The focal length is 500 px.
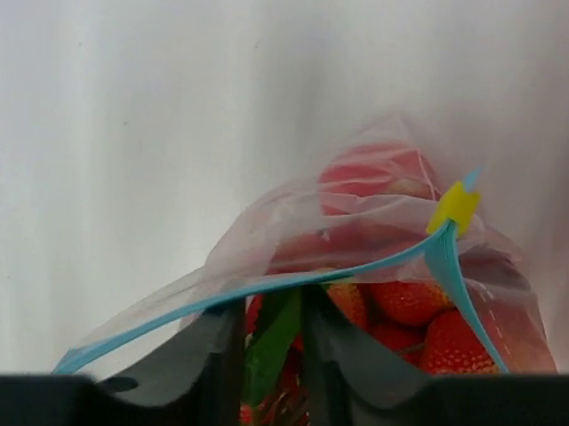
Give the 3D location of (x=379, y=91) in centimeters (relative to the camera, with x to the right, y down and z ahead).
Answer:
(6.4, -8.2, 33.7)

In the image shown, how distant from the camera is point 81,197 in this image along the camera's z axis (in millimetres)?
511

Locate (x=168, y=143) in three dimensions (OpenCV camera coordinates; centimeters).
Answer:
(-10.3, -6.2, 44.1)

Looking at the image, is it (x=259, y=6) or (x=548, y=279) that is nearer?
(x=548, y=279)

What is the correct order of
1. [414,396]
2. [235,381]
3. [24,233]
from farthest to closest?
[24,233] → [235,381] → [414,396]

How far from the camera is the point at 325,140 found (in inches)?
14.19

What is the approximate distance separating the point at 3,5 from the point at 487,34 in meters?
0.538

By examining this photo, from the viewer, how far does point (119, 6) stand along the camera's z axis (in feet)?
1.533

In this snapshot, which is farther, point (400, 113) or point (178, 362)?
point (400, 113)

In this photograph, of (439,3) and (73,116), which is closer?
(439,3)

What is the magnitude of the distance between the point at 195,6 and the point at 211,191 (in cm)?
15.6

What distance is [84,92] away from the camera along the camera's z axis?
19.68 inches

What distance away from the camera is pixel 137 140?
463 mm

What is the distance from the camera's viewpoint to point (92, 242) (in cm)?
50.5

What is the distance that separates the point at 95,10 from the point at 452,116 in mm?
364

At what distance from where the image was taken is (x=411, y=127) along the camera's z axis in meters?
0.327

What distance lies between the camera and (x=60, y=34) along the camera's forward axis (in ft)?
1.693

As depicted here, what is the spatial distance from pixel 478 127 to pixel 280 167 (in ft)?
0.476

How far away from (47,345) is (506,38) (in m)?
0.548

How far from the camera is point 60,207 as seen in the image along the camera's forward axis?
532 mm

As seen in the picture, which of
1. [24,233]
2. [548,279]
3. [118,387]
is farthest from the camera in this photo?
[24,233]

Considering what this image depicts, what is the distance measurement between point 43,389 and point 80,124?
1.711 feet

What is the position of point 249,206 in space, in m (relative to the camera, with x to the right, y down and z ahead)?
(-0.028, -0.005, 0.395)
